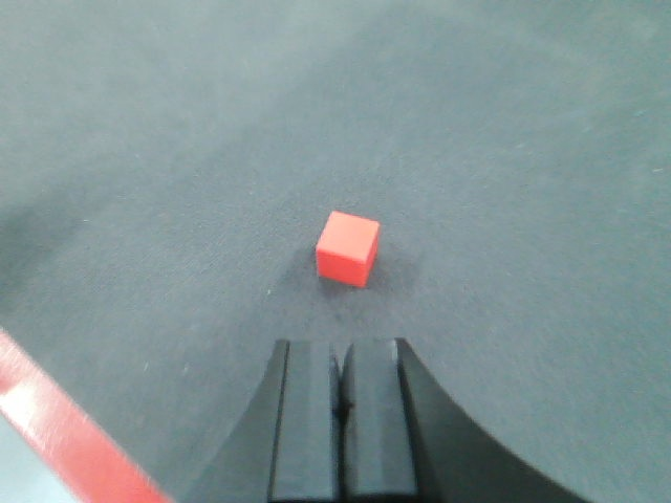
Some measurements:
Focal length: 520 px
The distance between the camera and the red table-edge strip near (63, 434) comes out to 11.8in.
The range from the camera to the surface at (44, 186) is 16.9in.
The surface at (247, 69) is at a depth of 21.2in.
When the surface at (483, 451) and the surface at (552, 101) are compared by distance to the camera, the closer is the surface at (483, 451).
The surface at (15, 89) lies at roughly 20.1in from the camera.
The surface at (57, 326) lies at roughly 13.7in from the camera.
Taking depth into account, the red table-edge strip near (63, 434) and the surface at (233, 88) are 13.5in apart.
